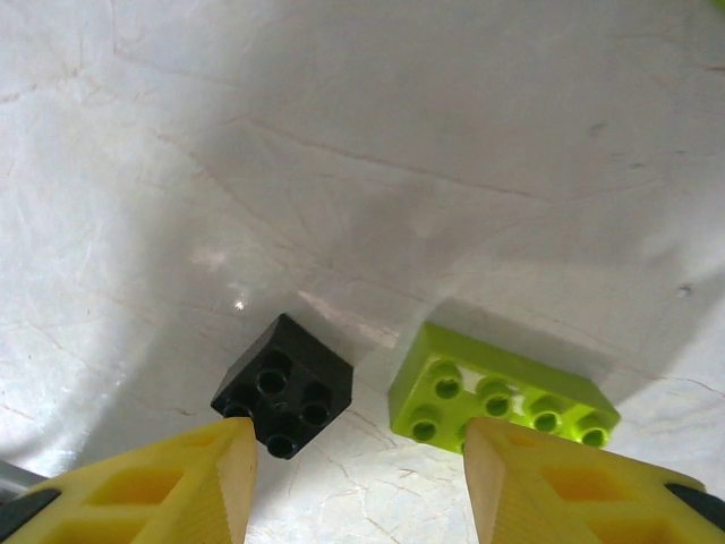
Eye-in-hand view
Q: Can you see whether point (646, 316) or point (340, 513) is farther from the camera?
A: point (340, 513)
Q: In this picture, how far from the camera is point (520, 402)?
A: 13.4 centimeters
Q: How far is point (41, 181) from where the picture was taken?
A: 13.2 centimeters
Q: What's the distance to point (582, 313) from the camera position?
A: 14.3 centimeters
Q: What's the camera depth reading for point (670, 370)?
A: 14.9 centimeters
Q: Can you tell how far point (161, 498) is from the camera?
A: 7.2 centimeters
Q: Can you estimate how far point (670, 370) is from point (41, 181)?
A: 21.0 centimeters
